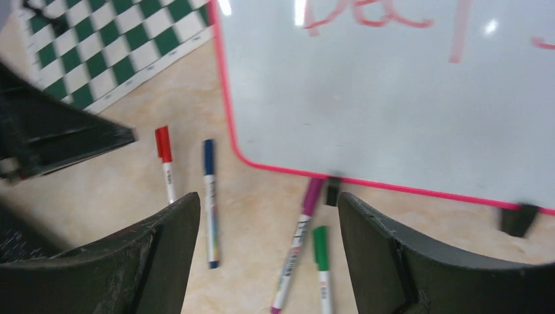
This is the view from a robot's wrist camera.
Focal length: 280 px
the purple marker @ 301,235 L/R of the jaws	right
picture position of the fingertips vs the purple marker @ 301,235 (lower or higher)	higher
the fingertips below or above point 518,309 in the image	above
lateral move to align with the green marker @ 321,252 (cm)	right: 4.5
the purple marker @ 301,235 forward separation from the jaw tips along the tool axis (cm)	4.1
